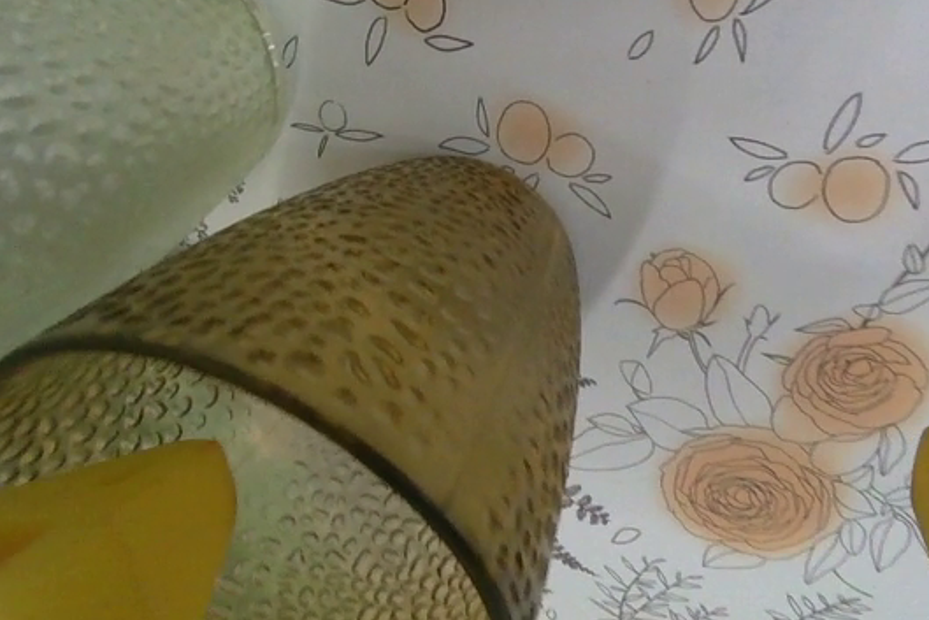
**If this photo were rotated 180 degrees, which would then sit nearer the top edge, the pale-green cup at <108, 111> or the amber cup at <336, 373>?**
the amber cup

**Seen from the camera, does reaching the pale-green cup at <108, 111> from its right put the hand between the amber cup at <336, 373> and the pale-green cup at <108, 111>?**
yes

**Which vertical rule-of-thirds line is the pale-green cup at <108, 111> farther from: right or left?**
right

